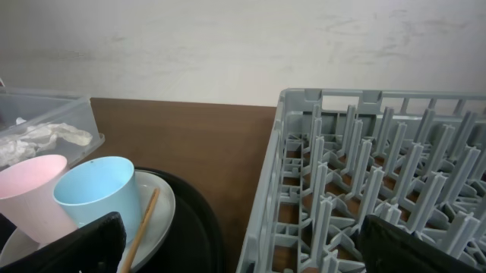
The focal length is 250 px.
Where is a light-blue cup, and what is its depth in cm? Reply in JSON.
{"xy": [95, 189], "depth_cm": 27.9}
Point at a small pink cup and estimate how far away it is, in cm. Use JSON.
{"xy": [29, 207], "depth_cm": 24.7}
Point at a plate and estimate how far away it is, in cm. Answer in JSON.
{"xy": [20, 246], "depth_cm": 27.2}
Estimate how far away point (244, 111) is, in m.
0.613
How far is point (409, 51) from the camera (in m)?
0.494
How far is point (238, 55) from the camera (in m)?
0.590
